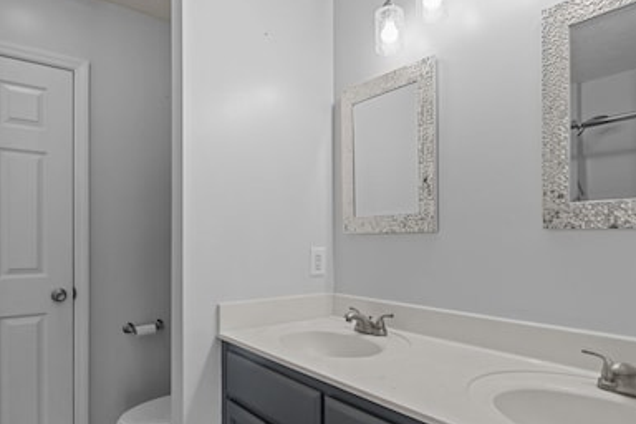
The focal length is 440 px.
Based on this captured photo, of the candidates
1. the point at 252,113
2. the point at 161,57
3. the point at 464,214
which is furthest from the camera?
the point at 161,57

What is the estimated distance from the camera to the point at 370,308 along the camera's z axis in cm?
176

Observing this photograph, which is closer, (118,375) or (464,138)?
(464,138)

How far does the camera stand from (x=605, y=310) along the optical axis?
3.63 feet

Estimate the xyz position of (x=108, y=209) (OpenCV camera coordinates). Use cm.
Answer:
(-110, 0, 236)

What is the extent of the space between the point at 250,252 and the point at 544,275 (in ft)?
3.42

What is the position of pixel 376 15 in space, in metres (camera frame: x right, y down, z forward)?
(0.22, -0.73, 1.72)

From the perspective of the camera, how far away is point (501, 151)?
1.38m

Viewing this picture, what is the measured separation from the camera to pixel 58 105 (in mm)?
2258

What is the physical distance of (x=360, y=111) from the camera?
1892 millimetres

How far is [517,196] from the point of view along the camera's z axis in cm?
132

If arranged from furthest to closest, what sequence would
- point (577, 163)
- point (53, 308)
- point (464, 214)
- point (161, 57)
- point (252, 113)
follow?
point (161, 57)
point (53, 308)
point (252, 113)
point (464, 214)
point (577, 163)

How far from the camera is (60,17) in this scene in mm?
2311

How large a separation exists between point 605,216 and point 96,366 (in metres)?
2.34

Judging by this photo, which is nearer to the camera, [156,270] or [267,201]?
[267,201]

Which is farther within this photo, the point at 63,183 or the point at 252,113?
the point at 63,183

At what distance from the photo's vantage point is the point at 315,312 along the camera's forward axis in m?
1.89

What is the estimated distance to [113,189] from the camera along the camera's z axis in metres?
2.38

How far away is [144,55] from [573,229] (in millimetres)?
2328

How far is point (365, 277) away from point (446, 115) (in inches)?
28.2

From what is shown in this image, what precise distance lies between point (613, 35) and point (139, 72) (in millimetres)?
2234

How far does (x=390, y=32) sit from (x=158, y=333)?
1938 millimetres

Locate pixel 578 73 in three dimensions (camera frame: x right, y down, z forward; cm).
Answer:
(71, -37, 121)
